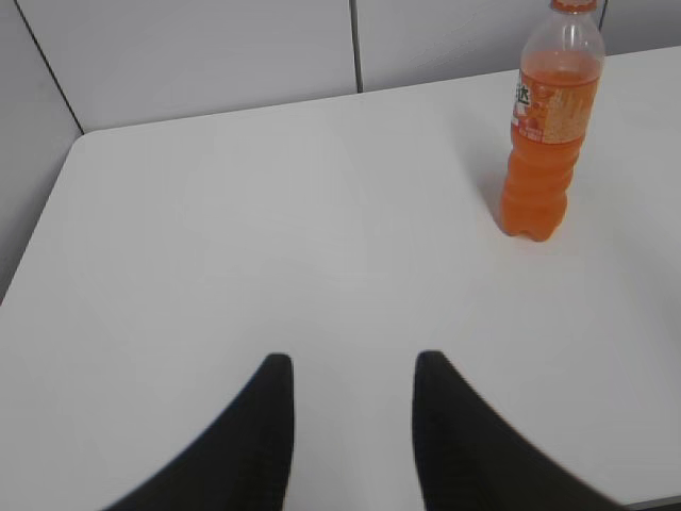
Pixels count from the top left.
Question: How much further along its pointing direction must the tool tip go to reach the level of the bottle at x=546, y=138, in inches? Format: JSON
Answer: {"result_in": 13.0}

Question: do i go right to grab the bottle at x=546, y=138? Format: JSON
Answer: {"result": true}

